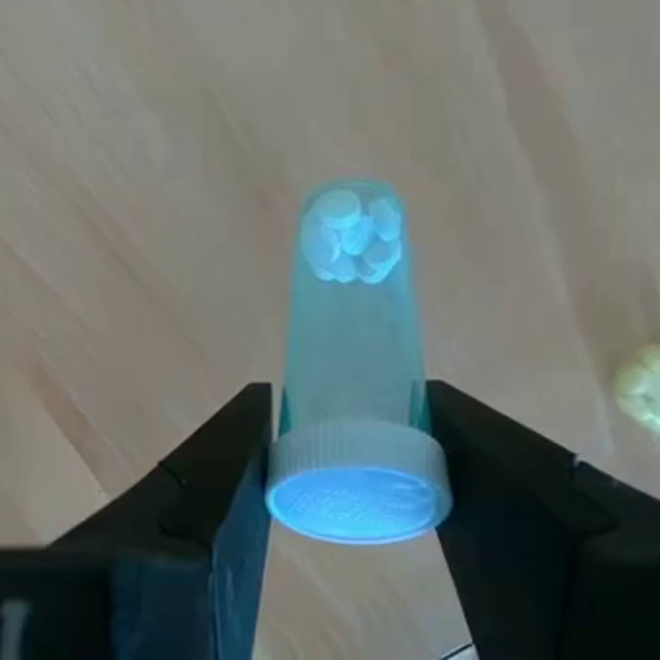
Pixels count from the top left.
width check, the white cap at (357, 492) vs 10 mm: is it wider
yes

